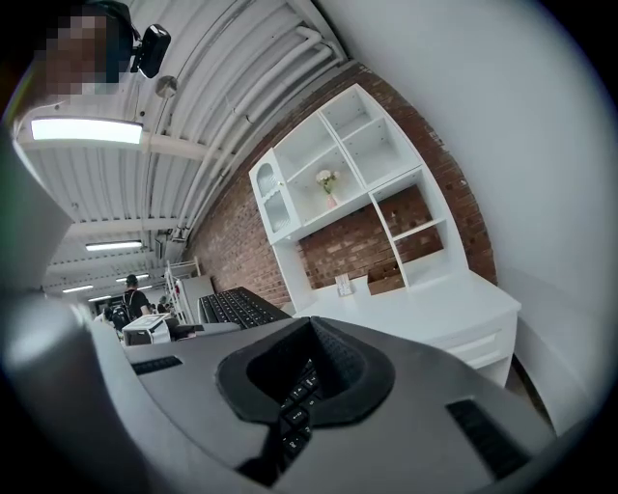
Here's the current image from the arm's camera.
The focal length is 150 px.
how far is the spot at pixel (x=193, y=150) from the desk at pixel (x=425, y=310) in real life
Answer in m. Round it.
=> 2.42
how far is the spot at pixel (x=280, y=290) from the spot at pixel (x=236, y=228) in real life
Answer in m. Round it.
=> 1.00
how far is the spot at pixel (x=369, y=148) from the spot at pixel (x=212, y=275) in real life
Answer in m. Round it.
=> 2.82
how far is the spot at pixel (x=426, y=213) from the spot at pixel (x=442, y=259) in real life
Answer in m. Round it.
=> 0.29
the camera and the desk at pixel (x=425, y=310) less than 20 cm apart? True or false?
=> False
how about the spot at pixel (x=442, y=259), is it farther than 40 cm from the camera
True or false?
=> True
